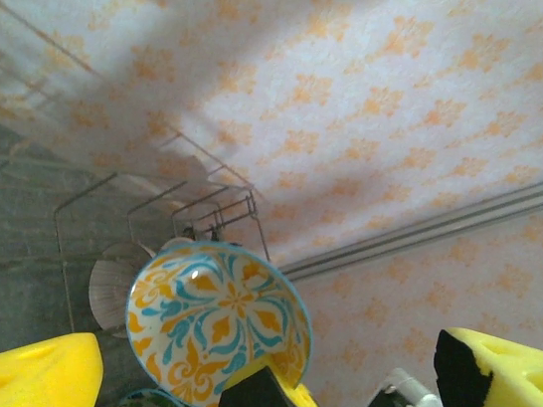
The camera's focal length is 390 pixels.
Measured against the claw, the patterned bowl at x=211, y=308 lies left.
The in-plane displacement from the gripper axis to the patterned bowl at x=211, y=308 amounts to 4 cm left and 12 cm down.
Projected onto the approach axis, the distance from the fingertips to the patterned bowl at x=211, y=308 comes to 16 cm.
